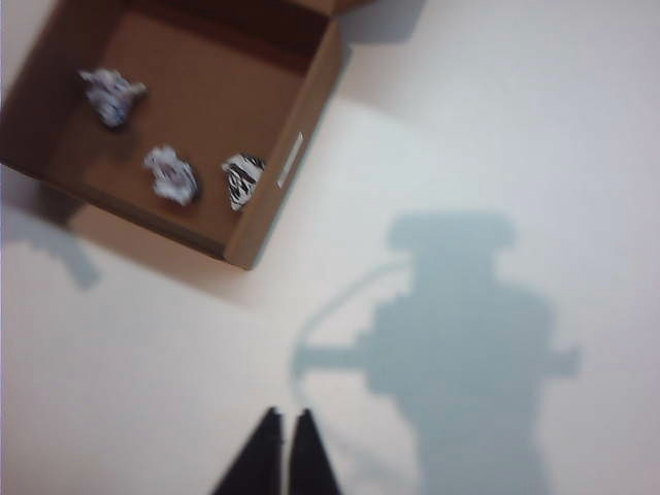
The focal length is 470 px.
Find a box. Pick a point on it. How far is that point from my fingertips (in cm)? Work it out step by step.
Where the fingertips would meet: at (292, 428), depth: about 9.6 cm
Box: at (239, 74), depth: about 39.5 cm
Ahead = object depth - fingertip depth = 39.5 - 9.6 = 29.9 cm
Right of the fingertips: about -7.2 cm
Down from the fingertips: about -18.1 cm
Straight-line distance = sqrt(ahead^2 + right^2 + down^2) = sqrt(29.9^2 + (-7.2)^2 + (-18.1)^2) = 35.7 cm
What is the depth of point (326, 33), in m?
0.33
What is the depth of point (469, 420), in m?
0.34
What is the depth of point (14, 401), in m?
0.38
